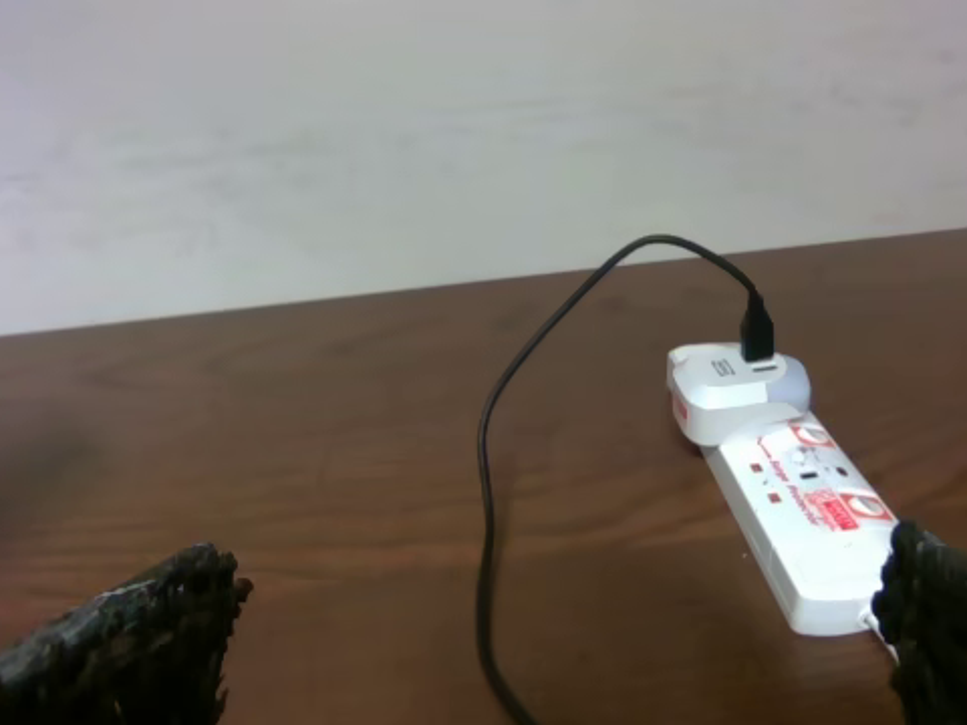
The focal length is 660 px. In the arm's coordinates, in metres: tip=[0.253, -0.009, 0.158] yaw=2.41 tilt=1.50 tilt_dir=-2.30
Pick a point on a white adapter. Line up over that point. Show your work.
White adapter: pixel (738, 389)
Where the gripper would land: below the image
Error right in the image ≈ 0.091 m
Error up in the image ≈ 0.221 m
Image right, in the arm's axes = (cos(yaw), sin(yaw)) = (cos(2.41), sin(2.41)) = (-0.744, 0.668)
Image up, in the arm's axes = (-sin(yaw), cos(yaw)) = (-0.668, -0.744)
Move = error right × image right + error up × image up = 0.091 × (-0.744, 0.668) + 0.221 × (-0.668, -0.744) = (-0.215, -0.104) m
Goal = tip + move = (0.253, -0.009) + (-0.215, -0.104) = (0.038, -0.113) m
Distance to move = √((-0.215)² + (-0.104)²) = 0.239 m
Already lined up (within 0.02 m)? 0.239 ≥ 0.02, so no
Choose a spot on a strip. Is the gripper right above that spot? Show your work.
Strip: pixel (808, 506)
Where the gripper would land: below the image
Error right in the image ≈ 0.108 m
Error up in the image ≈ 0.161 m
Image right, in the arm's axes = (cos(yaw), sin(yaw)) = (cos(2.41), sin(2.41)) = (-0.744, 0.668)
Image up, in the arm's axes = (-sin(yaw), cos(yaw)) = (-0.668, -0.744)
Move = error right × image right + error up × image up = 0.108 × (-0.744, 0.668) + 0.161 × (-0.668, -0.744) = (-0.188, -0.048) m
Goal = tip + move = (0.253, -0.009) + (-0.188, -0.048) = (0.065, -0.057) m
Distance to move = √((-0.188)² + (-0.048)²) = 0.194 m
Lined up (within 0.02 m)? 0.194 ≥ 0.02, so no
